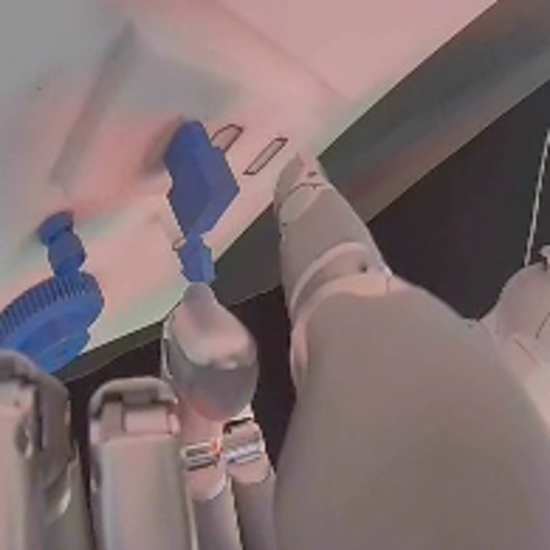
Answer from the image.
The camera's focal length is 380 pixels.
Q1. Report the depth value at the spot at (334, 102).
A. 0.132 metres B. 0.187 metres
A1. B

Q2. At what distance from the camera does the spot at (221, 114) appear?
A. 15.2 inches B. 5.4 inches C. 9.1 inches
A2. B

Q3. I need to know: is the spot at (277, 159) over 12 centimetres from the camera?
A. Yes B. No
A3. A

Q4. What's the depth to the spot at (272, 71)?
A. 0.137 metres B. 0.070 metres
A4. A

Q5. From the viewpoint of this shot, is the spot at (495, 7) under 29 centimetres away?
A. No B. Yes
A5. B

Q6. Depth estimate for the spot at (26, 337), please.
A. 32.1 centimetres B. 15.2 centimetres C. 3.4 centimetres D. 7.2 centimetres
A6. B

